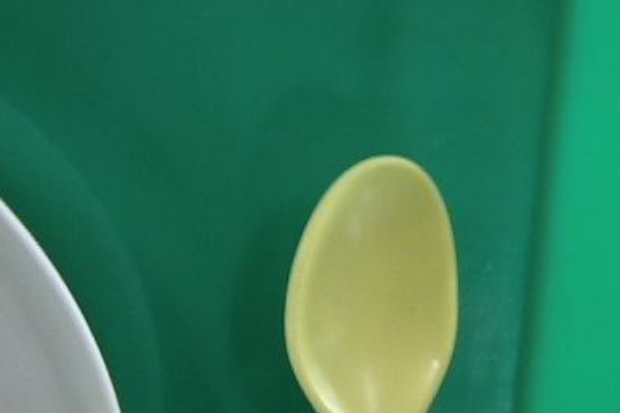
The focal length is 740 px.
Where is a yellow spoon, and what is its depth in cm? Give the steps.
Location: (370, 317)
Edge pixels: (287, 339), (454, 339)
Apparent size = 454 − 287 = 167 px
Real size ≈ 3.3 cm
Depth = focal length × real size / apparent size = 740 × 3.3 / 167 = 14.6 cm
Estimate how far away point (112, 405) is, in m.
0.131
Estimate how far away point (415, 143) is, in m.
0.155
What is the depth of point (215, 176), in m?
0.152
